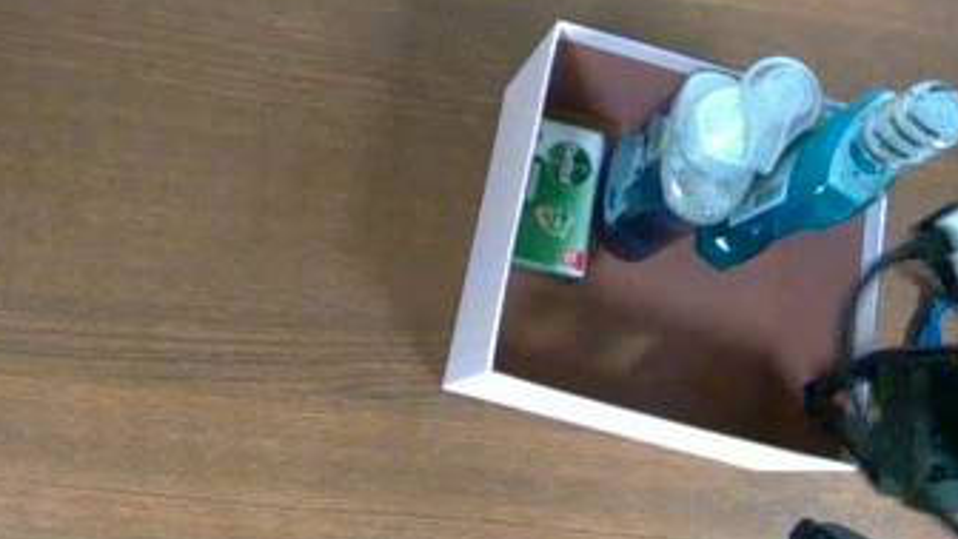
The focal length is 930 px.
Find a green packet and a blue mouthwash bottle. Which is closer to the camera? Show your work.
Green packet: pixel (565, 155), depth: about 53.5 cm
Blue mouthwash bottle: pixel (882, 135), depth: about 41.4 cm
Compare the depths: 41.4 < 53.5
Answer: blue mouthwash bottle
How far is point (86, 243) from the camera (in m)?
0.519
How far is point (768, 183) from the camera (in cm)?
47.3
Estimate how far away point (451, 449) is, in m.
0.517
